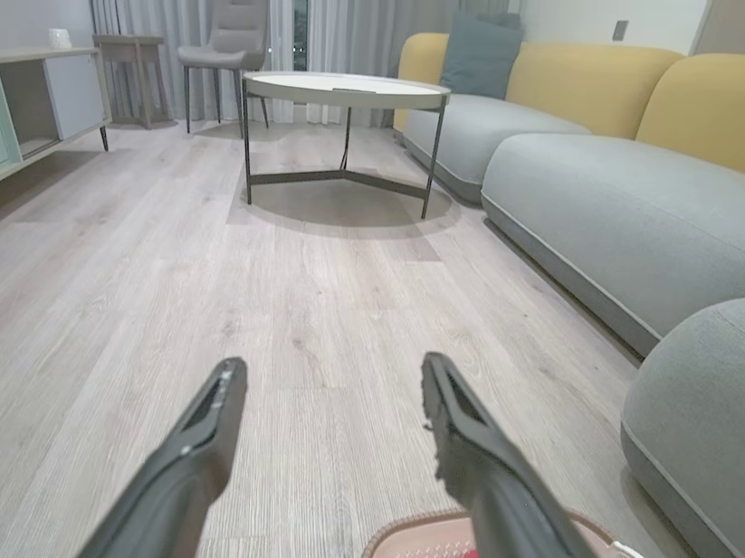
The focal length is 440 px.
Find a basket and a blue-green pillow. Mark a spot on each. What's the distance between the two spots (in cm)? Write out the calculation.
Basket: at (425, 541), depth ≈ 50.7 cm
Blue-green pillow: at (482, 51), depth ≈ 274.3 cm
Difference across the image ≈ 205.6 cm
Depth difference = 274.3 − 50.7 = 223.6 cm
Distance = √(difference across the image² + depth difference²) = √(205.6² + 223.6²) = 303.8 cm
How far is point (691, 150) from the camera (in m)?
1.53
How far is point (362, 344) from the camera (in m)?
1.04
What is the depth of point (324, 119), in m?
3.65
